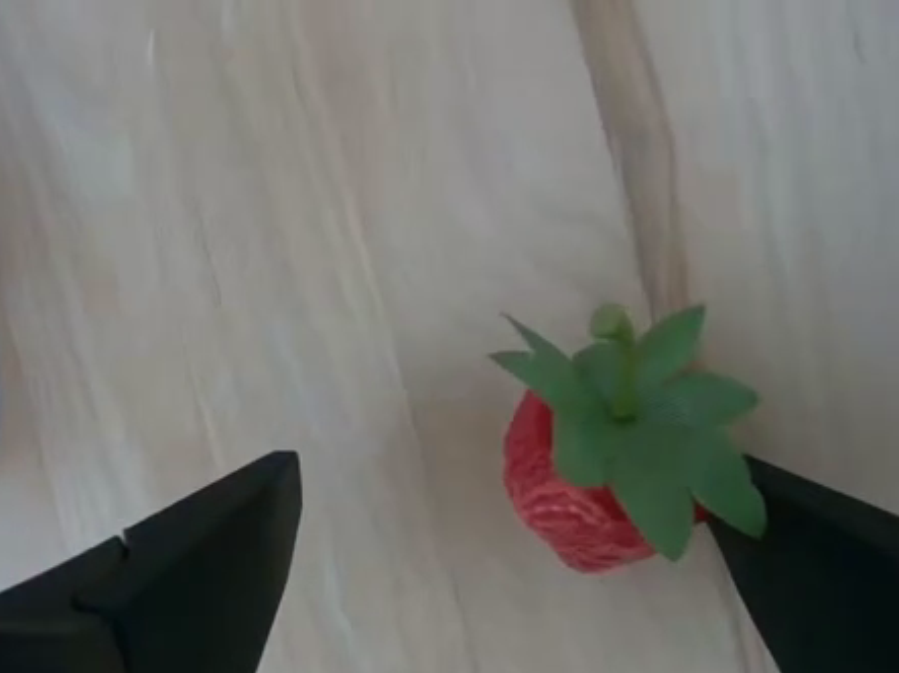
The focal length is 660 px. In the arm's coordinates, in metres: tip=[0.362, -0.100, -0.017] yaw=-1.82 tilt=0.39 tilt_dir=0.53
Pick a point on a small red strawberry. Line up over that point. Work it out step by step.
Small red strawberry: pixel (621, 455)
Where the gripper would land: (514, 485)
Gap right in the picture: about 0.018 m
Gap up in the picture: about 0.011 m
Picture right, in the arm's axes = (cos(yaw), sin(yaw)) = (cos(-1.82), sin(-1.82)) = (-0.247, -0.969)
Picture up, in the arm's axes = (-sin(yaw), cos(yaw)) = (0.969, -0.247)
Move = gap right * picture right + gap up * picture up = 0.018 * (-0.247, -0.969) + 0.011 * (0.969, -0.247) = (0.006, -0.020) m
Goal = tip + move = (0.362, -0.100) + (0.006, -0.020) = (0.368, -0.120) m
Length of the move = sqrt(0.006^2 + (-0.020)^2) = 0.021 m
Lined up before moving (within 0.02 m)? 0.021 >= 0.02, so no
